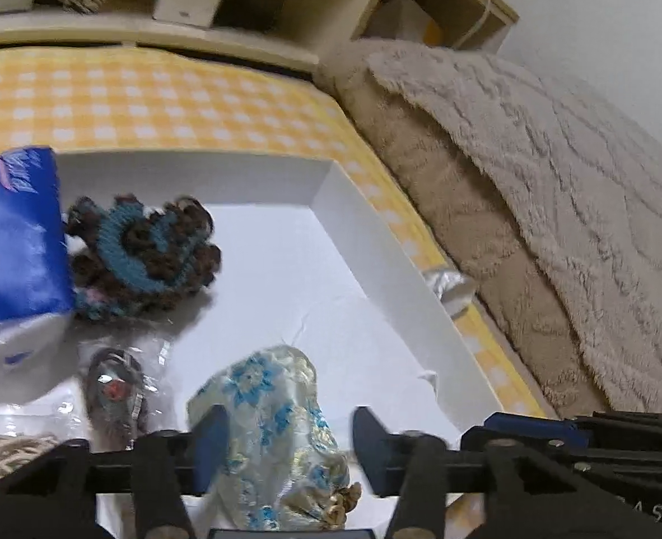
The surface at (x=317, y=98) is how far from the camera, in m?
I'd estimate 0.574 metres.
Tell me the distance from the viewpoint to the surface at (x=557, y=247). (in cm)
I'd say 39.4 centimetres.
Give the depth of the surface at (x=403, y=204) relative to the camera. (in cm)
48.5 centimetres or so.
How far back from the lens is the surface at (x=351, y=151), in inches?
Around 20.2 inches.
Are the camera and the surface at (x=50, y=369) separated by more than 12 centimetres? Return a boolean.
true
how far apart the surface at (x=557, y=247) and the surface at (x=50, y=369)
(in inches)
Close to 17.6 inches.
